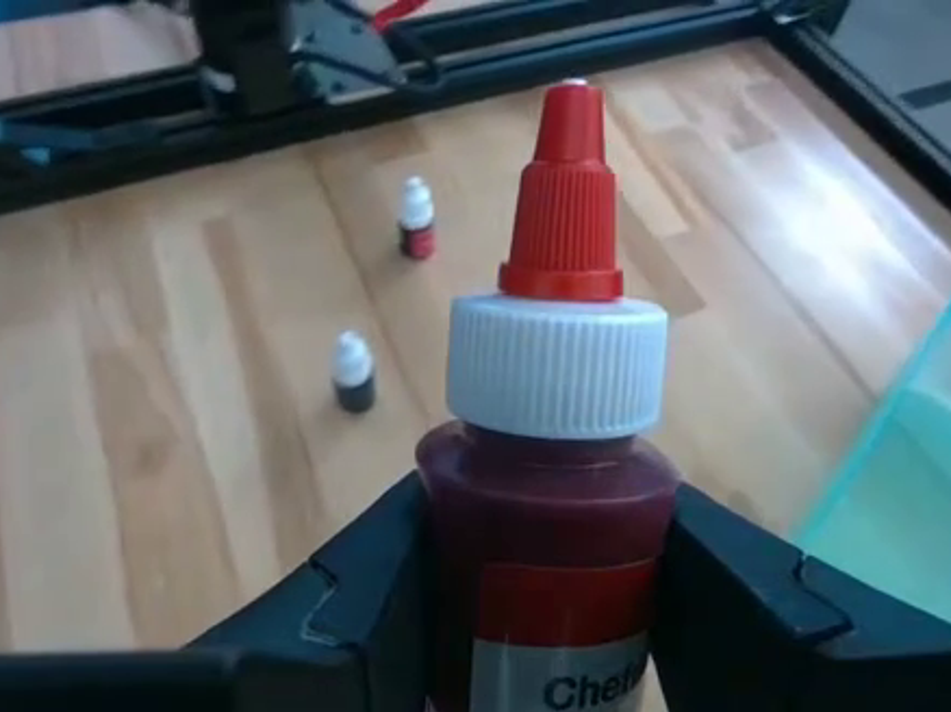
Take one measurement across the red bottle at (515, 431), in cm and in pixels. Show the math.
True size: about 2.7 cm
Endpoints: (430, 433), (641, 430)
Apparent size = sqrt((641 - 430)^2 + (433 - 430)^2) = 211 px
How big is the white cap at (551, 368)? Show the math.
True size: about 2.7 cm
Endpoints: (448, 365), (662, 372)
Apparent size = sqrt((662 - 448)^2 + (372 - 365)^2) = 214 px
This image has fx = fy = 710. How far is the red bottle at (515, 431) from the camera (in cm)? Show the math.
Distance = focal length * true size / apparent size = 710 * 2.7 / 211 = 9.1 cm
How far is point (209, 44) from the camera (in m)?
0.384
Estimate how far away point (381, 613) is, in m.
0.064
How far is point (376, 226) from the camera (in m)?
0.399
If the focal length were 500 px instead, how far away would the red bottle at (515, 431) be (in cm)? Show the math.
Distance = focal length * true size / apparent size = 500 * 2.7 / 211 = 6.4 cm
